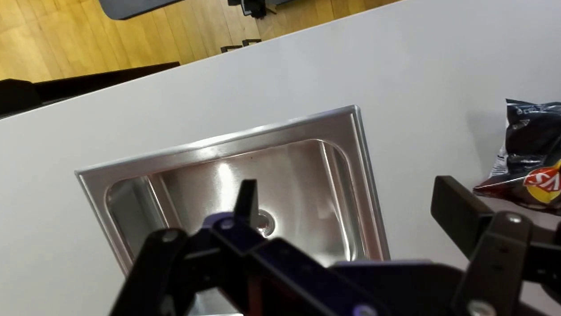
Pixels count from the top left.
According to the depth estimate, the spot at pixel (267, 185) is 24.3 inches from the camera.
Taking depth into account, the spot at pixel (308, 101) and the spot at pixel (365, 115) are 3.1 inches apart.
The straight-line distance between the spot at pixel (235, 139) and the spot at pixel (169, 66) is 37.6 inches.
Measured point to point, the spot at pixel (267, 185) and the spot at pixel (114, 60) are 47.1 inches apart.
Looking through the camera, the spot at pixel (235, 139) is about 19.2 inches away.
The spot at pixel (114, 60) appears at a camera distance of 57.0 inches.
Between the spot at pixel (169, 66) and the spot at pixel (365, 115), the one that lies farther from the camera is the spot at pixel (169, 66).
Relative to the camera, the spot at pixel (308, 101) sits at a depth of 17.8 inches.
